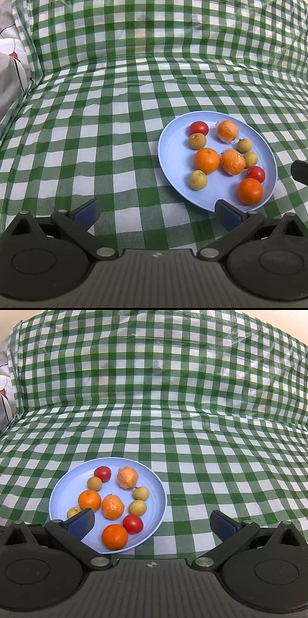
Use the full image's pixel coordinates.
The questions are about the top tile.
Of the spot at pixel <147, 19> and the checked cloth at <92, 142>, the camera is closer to the checked cloth at <92, 142>.
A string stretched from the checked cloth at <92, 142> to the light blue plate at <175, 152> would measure 5.7 in.
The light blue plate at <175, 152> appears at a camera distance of 10.9 in.
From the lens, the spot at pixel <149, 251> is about 2.4 in away.
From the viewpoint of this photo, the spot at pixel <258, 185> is 8.3 in away.
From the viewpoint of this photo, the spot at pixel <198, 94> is 15.4 in away.
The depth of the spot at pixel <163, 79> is 16.8 in.
